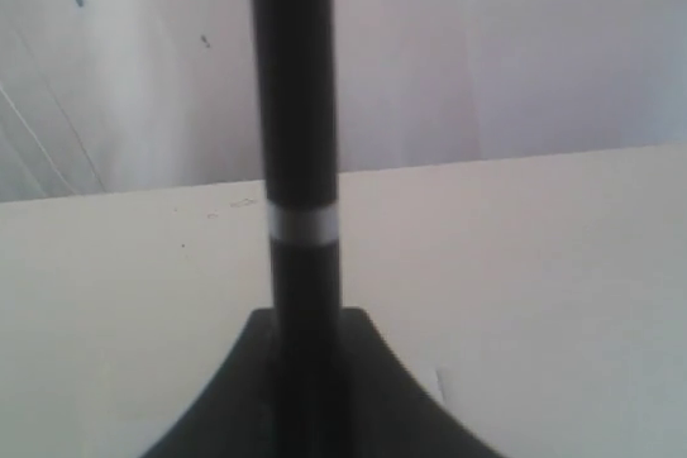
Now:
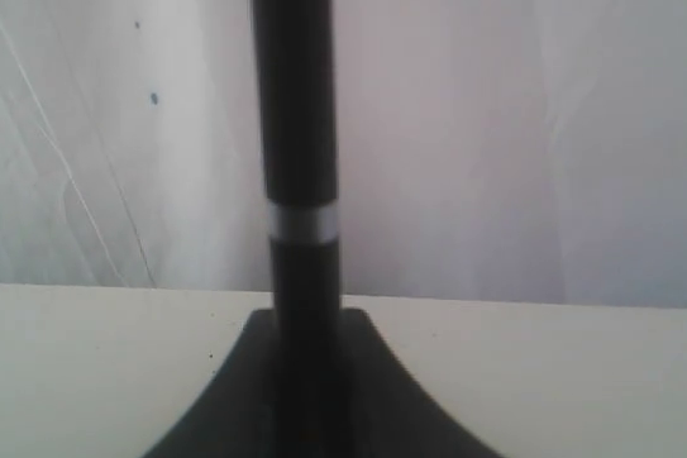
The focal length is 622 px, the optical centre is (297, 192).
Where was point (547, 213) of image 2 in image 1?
[465, 79]
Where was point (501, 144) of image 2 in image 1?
[423, 20]
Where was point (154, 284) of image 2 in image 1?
[104, 186]
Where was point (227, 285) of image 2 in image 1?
[180, 180]
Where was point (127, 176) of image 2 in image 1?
[62, 83]
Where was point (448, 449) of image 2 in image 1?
on the gripper
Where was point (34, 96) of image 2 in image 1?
out of view
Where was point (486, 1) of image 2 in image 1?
out of view
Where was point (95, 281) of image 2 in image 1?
[42, 190]
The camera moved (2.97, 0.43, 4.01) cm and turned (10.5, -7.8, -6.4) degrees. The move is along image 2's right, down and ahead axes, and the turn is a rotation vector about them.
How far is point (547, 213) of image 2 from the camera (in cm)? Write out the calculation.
Same point in image 1: (465, 79)
Lens distortion: small
Corrected for the turn = (465, 79) rotated by (-10.5, 7.8, 6.4) degrees = (563, 216)
Shift in x = 563 − 547 = 16 px
Pixels from centre = 563 − 297 = 266 px
Depth = (focal length × move right − pixels from centre × move ahead) ÷ shift = (622 × 2.97 − 266 × 4.01) ÷ 16 = (1847.34 − 1066.66) ÷ 16 = 780.68 ÷ 16 = 48.8 cm
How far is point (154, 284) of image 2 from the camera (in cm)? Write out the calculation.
Same point in image 1: (104, 186)
Lens distortion: small
Corrected for the turn = (104, 186) rotated by (-10.5, 7.8, 6.4) degrees = (187, 283)
Shift in x = 187 − 154 = 33 px
Pixels from centre = 187 − 297 = -110 px
Depth = (focal length × move right − pixels from centre × move ahead) ÷ shift = (622 × 2.97 − (-110) × 4.01) ÷ 33 = (1847.34 − (-441.1)) ÷ 33 = 2288.44 ÷ 33 = 69.3 cm
